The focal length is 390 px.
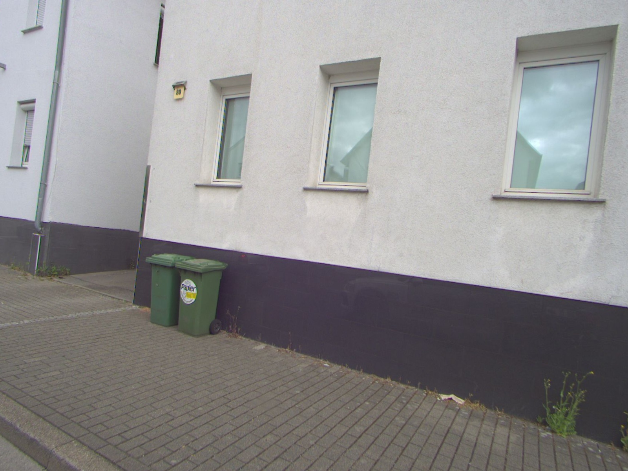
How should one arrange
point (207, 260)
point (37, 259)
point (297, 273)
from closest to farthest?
1. point (297, 273)
2. point (207, 260)
3. point (37, 259)

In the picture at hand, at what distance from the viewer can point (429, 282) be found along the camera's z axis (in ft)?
13.1

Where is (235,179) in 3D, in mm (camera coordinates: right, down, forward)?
(-1159, -789, 5671)

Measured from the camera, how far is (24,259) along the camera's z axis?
786cm

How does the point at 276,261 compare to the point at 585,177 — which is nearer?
the point at 585,177

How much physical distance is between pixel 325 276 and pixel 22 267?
6.76 meters

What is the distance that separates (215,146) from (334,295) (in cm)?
295

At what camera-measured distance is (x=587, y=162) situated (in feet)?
12.3

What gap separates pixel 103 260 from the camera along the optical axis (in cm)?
863

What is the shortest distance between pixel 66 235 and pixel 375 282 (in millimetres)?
6824

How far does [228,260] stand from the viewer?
5.23m

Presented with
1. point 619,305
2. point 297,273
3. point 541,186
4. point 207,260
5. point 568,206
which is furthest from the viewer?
point 207,260

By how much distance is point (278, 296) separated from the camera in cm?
483

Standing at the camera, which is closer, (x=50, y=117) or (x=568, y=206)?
(x=568, y=206)

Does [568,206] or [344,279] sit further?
[344,279]

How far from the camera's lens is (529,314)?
359 centimetres

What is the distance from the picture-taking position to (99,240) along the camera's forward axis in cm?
851

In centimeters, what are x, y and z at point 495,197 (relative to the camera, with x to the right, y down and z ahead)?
(175, -36, 384)

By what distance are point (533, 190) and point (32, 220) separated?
29.2ft

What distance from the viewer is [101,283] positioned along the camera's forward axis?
751 centimetres

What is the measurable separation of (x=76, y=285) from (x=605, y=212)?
26.2 ft

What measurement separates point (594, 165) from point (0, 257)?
35.0 feet

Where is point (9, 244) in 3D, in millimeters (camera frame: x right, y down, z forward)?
(-6683, 190, 8225)
